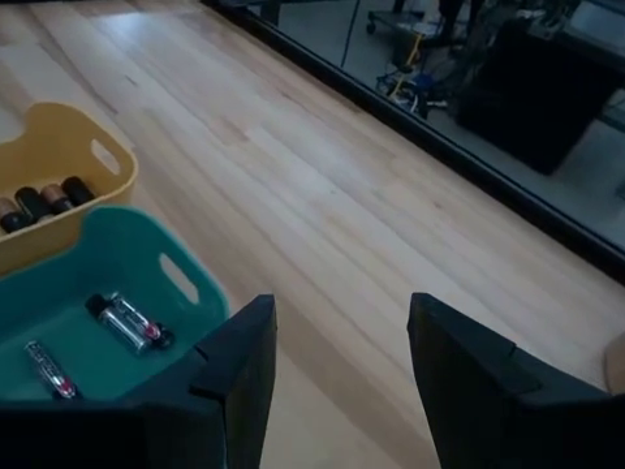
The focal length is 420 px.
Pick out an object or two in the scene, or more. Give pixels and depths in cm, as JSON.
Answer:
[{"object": "teal tray", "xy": [156, 261], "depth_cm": 21.7}]

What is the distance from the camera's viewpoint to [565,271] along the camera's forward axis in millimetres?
364

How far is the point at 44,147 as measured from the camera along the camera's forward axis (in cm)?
27.3

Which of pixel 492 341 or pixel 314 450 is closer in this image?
pixel 492 341

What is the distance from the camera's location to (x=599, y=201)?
7.075ft

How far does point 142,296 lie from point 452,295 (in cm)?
21.1

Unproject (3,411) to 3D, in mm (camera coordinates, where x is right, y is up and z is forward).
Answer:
(-27, -16, 36)

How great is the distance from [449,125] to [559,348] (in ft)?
7.326

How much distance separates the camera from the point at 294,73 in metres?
0.512

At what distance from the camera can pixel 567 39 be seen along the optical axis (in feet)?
6.436

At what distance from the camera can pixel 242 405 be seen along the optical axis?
0.071m

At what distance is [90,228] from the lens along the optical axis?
213 millimetres

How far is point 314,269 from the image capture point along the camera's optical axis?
0.299 meters

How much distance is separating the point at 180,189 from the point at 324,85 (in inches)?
10.22

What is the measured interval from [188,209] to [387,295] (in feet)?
0.510

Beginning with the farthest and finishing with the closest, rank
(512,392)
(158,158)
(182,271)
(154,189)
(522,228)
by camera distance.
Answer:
(522,228)
(158,158)
(154,189)
(182,271)
(512,392)

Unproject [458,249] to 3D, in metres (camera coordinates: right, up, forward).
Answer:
(0.118, -0.012, 0.352)
